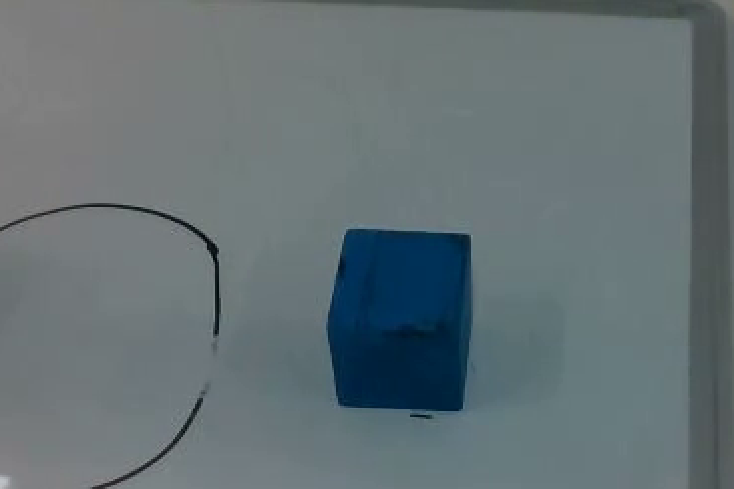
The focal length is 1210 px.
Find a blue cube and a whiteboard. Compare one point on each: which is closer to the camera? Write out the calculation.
Blue cube: pixel (400, 319), depth ≈ 44.1 cm
Whiteboard: pixel (104, 189), depth ≈ 56.8 cm
Compare the depths: 44.1 < 56.8
Closer to the camera: blue cube
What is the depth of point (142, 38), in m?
0.644
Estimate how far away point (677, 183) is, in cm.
55.8
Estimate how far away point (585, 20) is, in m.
0.639
